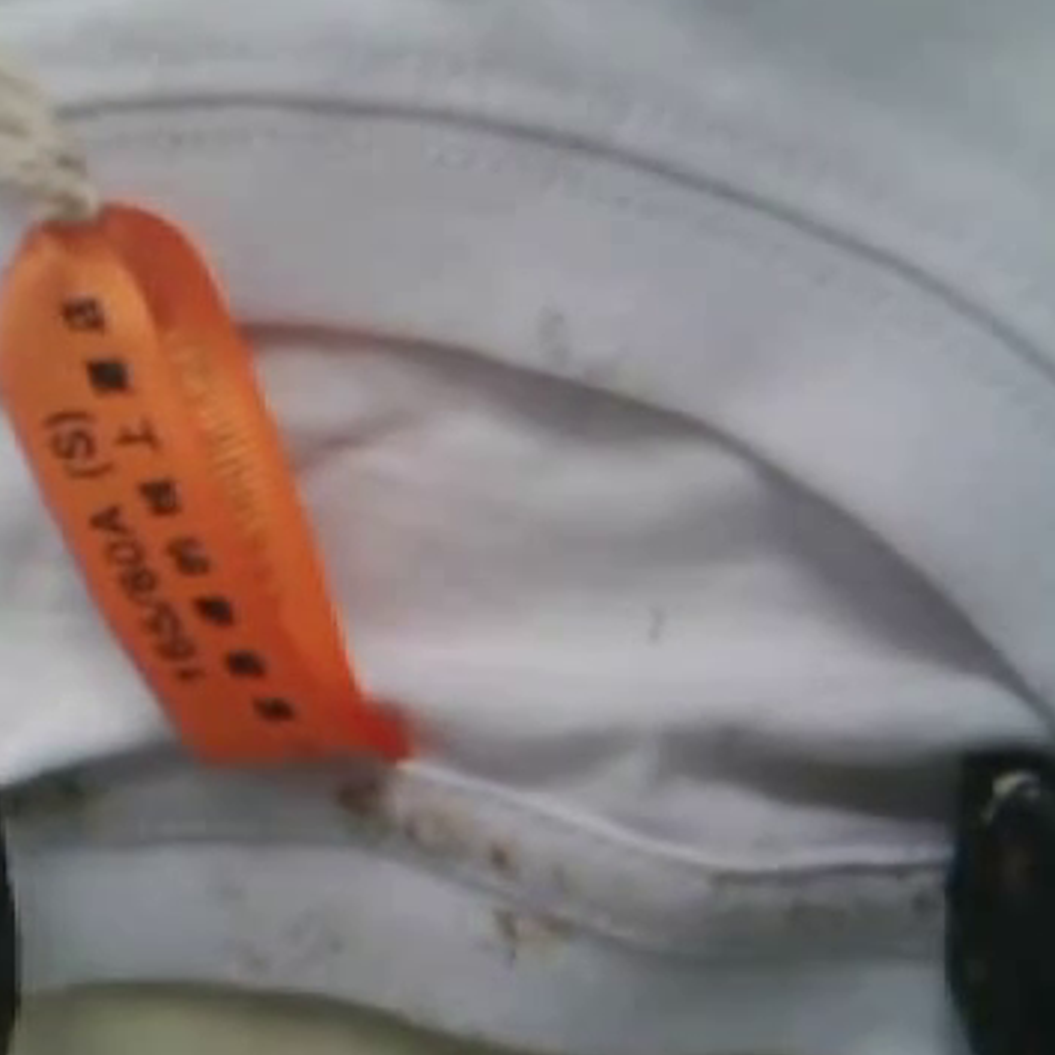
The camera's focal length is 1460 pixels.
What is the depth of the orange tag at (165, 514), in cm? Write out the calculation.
Real size ≈ 1.6 cm
Endpoints: (75, 554), (285, 462)
Apparent size = √((285 − 75)² + (554 − 462)²) = 229 px
Distance from the camera = focal length × real size / apparent size = 1460 × 1.6 / 229 = 10.2 cm
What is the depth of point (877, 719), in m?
0.11
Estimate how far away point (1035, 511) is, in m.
0.10
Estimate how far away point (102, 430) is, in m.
0.10
